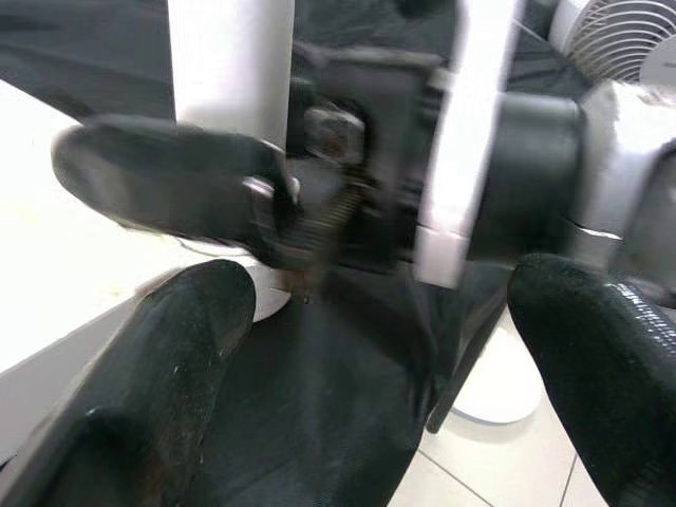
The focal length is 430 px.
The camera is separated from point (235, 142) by 8.9 cm.
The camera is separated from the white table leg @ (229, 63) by 10.9 cm.
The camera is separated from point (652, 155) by 8.6 cm.
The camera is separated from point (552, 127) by 9.6 cm.
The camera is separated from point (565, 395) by 7.6 cm.
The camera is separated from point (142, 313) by 6.7 cm.
